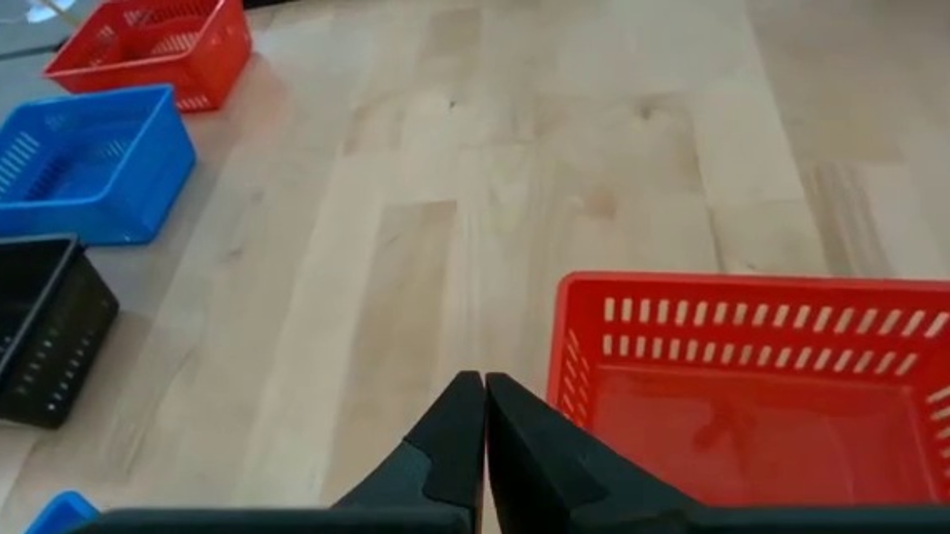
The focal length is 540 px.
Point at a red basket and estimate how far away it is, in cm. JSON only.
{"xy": [202, 49], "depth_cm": 42.4}
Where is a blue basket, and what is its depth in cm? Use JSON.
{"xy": [80, 169], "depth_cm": 44.2}
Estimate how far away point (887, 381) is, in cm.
21.6
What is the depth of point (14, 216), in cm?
35.5
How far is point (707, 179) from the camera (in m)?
0.297
